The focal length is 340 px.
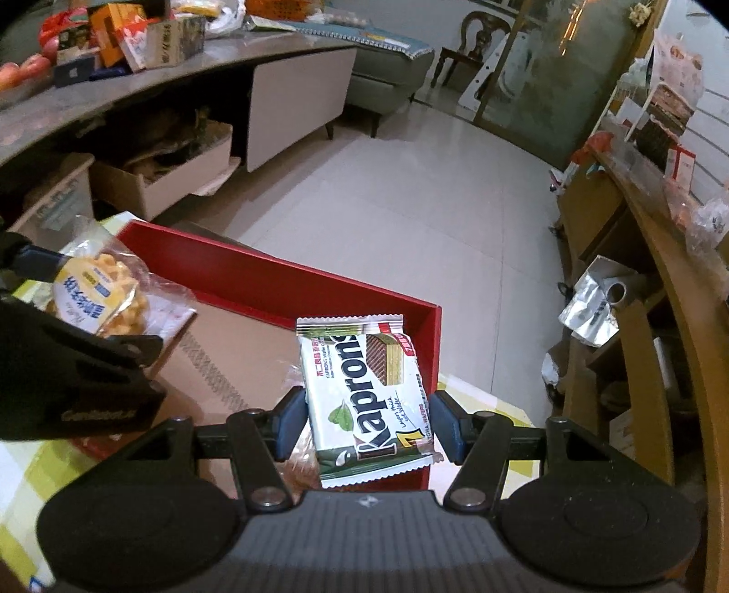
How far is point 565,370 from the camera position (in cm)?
70.6

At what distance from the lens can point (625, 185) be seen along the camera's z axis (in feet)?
2.14

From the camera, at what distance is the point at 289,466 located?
0.629 feet

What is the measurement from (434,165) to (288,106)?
2.267 feet

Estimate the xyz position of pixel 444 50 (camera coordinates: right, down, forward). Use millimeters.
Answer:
(652, -2254, 2158)

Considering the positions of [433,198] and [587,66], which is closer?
[433,198]

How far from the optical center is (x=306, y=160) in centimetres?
102.2

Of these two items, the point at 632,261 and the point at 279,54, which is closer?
the point at 279,54

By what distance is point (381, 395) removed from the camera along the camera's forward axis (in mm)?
145

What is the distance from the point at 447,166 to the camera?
1.27m

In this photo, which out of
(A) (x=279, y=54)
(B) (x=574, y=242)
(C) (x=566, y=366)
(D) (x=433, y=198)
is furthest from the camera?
(D) (x=433, y=198)

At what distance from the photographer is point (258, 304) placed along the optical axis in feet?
0.96

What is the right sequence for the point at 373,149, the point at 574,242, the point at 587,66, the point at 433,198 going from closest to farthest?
the point at 574,242 → the point at 433,198 → the point at 373,149 → the point at 587,66

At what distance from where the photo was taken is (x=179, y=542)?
0.04 m

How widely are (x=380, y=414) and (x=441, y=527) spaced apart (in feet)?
0.30

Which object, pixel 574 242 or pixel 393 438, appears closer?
pixel 393 438

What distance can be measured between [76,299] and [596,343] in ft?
2.56

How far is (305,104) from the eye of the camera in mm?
809

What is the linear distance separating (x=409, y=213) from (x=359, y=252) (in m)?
0.27

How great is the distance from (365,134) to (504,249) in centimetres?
75.8

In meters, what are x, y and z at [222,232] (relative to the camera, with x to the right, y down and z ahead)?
(-0.343, -0.202, 0.734)

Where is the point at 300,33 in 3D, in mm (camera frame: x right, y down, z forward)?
(-232, -976, 849)

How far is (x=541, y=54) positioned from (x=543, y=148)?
2.189ft
